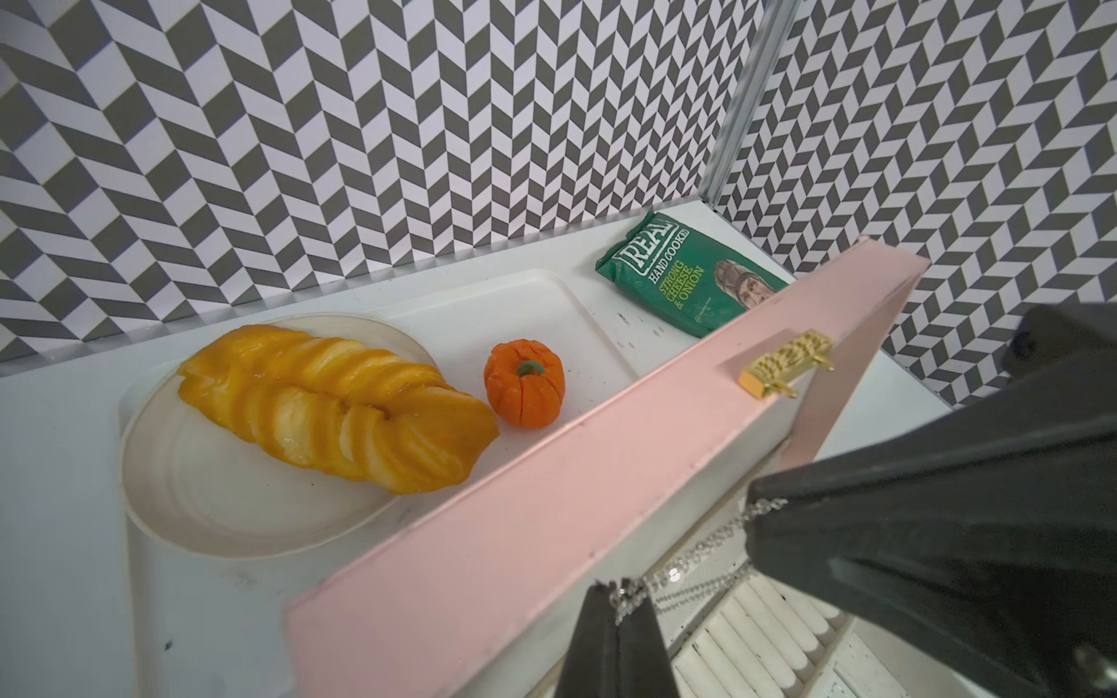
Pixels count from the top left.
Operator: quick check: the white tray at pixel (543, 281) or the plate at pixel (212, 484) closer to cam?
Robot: plate
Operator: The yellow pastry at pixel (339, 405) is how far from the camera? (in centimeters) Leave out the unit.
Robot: 27.4
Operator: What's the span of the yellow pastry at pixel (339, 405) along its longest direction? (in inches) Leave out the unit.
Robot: 9.3
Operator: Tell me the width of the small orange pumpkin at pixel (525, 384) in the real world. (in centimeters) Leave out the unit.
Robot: 6.8
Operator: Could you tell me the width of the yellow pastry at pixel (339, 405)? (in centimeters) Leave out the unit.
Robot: 9.5
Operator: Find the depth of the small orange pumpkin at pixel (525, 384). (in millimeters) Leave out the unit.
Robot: 329
